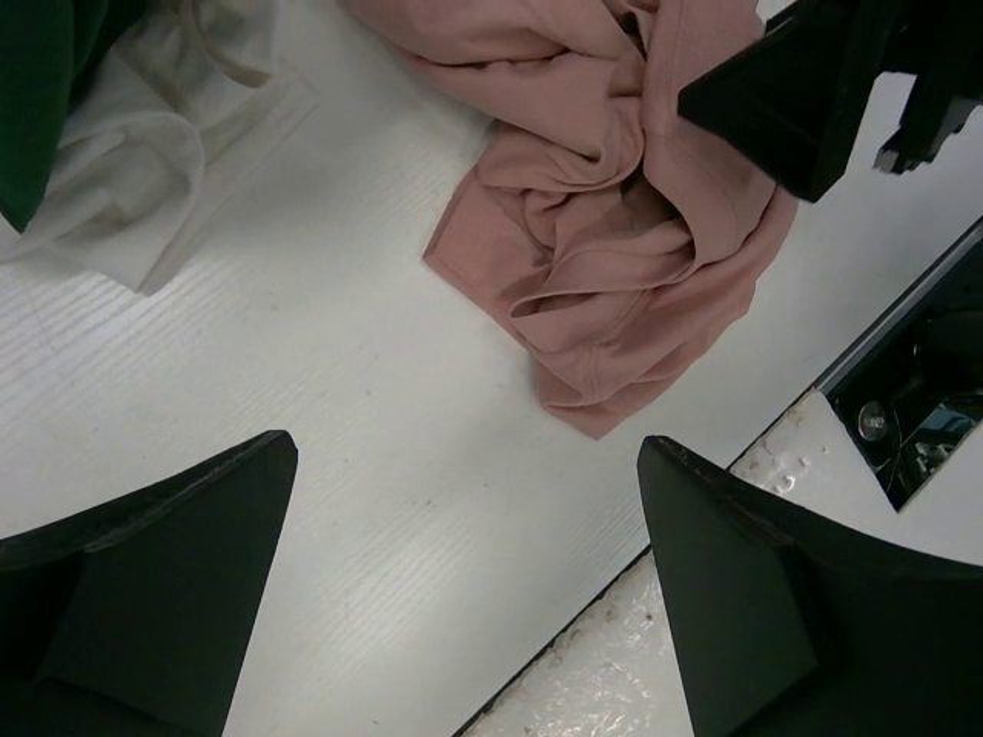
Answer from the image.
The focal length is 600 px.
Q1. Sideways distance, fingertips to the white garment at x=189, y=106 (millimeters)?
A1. 135 millimeters to the left.

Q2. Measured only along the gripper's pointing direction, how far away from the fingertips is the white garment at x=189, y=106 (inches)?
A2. Looks like 7.7 inches.

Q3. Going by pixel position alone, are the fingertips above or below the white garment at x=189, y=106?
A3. In the camera image, the fingertips are below the white garment at x=189, y=106.

